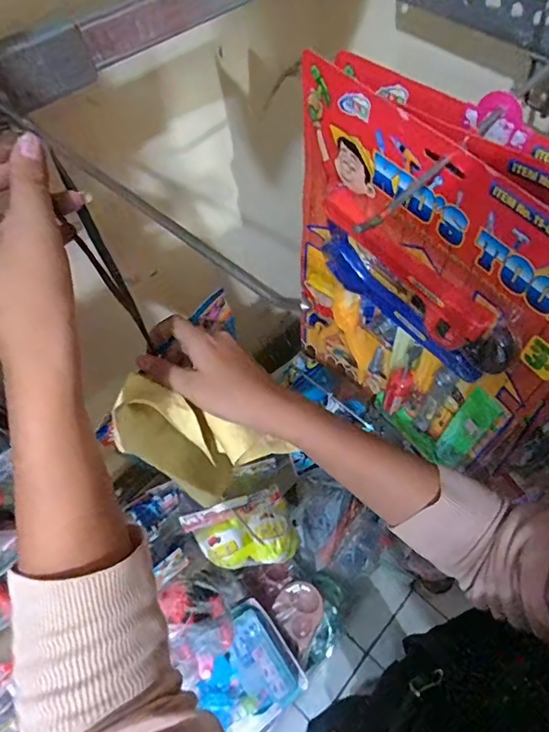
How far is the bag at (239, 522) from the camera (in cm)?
71.7
